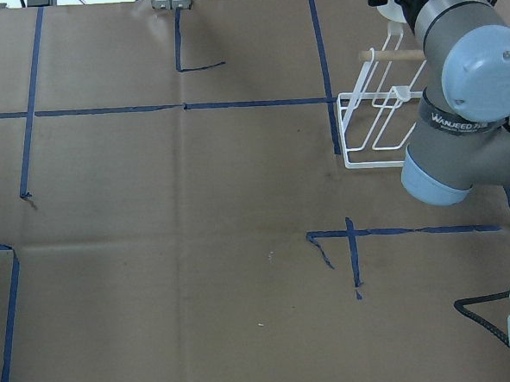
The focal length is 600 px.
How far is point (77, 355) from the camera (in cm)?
82.5
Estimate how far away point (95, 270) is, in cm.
87.1
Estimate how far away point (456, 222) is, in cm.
87.1
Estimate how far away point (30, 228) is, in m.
0.907
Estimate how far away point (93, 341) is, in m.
0.829
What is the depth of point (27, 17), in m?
1.084
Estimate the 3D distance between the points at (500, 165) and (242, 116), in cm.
43.4
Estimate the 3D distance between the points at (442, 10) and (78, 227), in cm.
54.8
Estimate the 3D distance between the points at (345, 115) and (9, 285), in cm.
56.7
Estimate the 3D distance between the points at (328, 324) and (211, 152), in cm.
32.1
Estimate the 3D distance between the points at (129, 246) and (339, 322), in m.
0.317
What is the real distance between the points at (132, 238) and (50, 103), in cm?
28.6
